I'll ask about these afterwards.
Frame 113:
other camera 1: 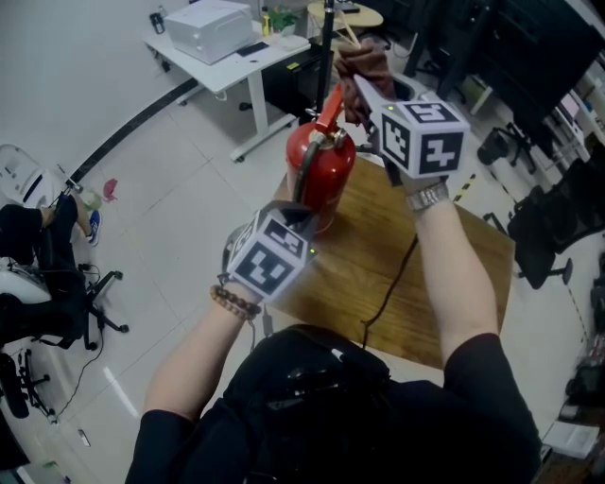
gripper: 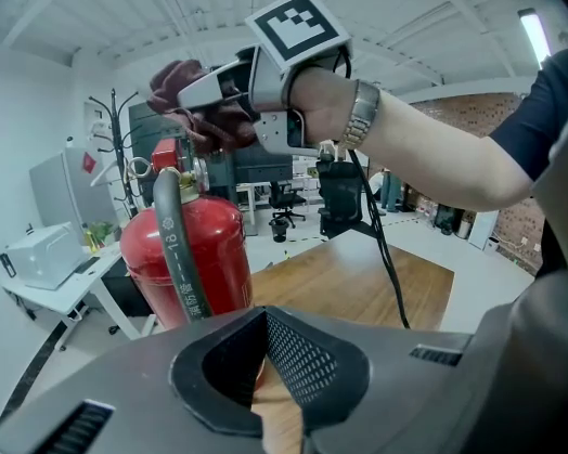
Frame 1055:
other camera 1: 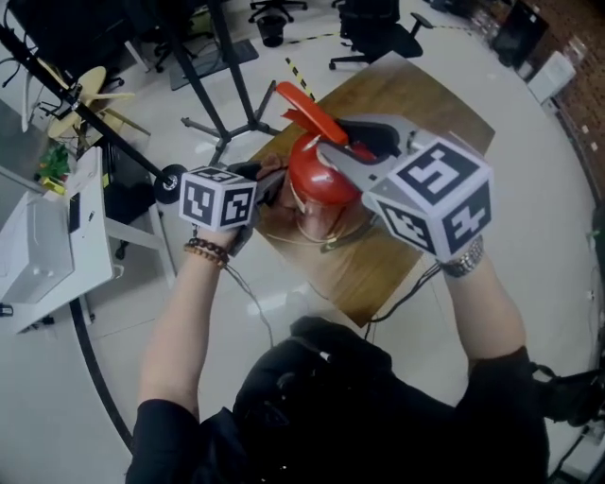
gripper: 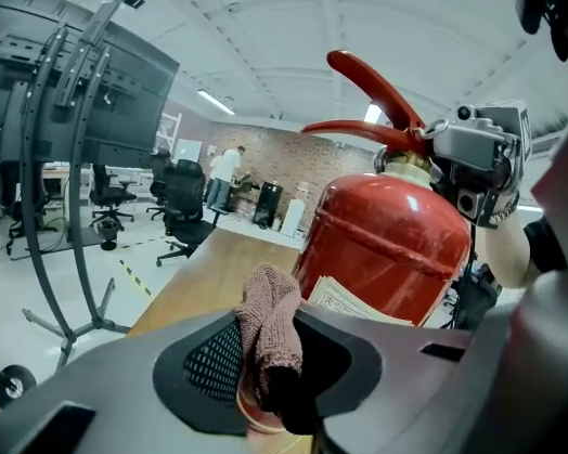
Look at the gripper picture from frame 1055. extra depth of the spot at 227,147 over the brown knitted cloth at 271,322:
408.6 cm.
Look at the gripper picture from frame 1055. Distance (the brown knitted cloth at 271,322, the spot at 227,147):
495.9 cm.
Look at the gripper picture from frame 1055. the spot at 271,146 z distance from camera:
390.0 cm.
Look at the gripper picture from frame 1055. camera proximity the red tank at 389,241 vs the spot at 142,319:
The red tank at 389,241.
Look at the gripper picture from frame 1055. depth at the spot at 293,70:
193.8 cm.
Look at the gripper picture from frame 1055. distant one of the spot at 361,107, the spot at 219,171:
The spot at 219,171.
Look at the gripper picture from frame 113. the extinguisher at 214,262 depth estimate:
12.2 cm.
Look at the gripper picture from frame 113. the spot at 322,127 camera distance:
14.5 cm.
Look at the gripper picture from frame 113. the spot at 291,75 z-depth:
10.3 cm.
